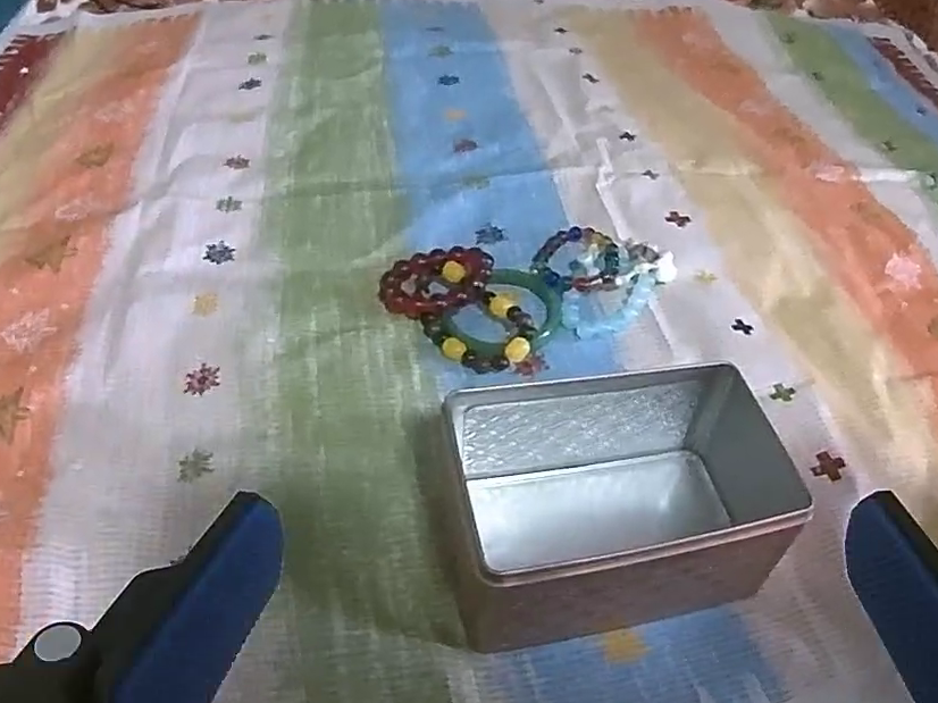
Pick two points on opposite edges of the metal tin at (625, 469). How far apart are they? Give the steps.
Physical span ≈ 11.2 cm
Edges: (616, 375), (642, 622)
Span in the image = √((642 - 616)² + (622 - 375)²) = 248 px
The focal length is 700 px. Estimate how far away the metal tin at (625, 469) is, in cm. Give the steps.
Distance = focal length · physical span / span in the image = 700 · 11.2 / 248 = 31.6 cm
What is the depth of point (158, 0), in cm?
72.2
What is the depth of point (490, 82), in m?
0.645
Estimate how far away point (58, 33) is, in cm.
64.2
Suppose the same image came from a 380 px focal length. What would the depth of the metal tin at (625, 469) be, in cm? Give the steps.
Distance = focal length · physical span / span in the image = 380 · 11.2 / 248 = 17.2 cm
